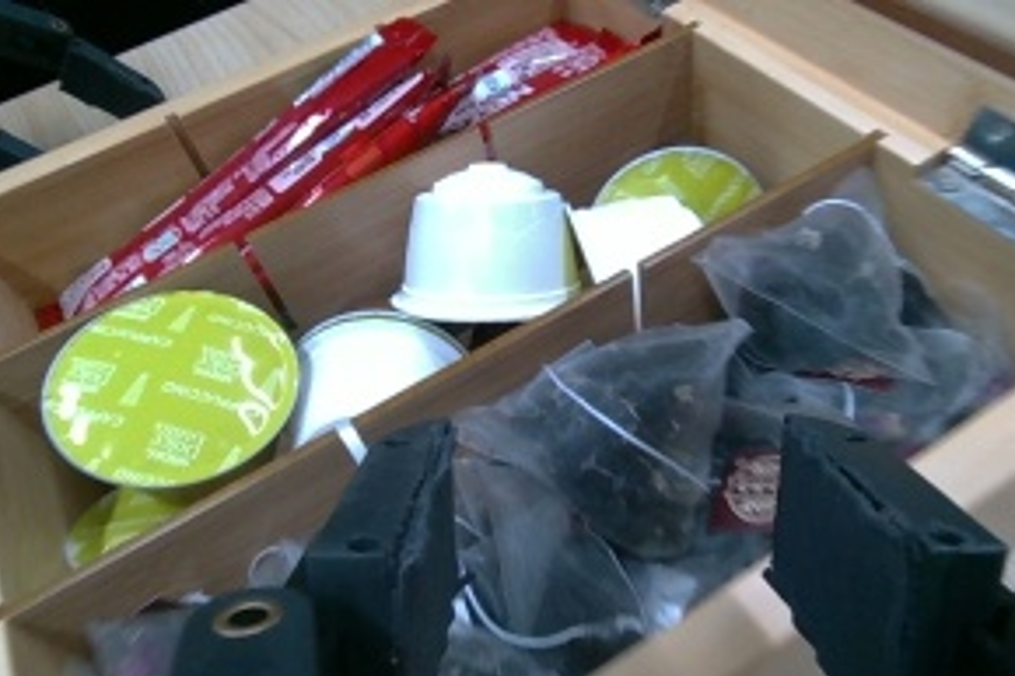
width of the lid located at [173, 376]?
53 millimetres
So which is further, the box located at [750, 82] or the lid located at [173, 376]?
the box
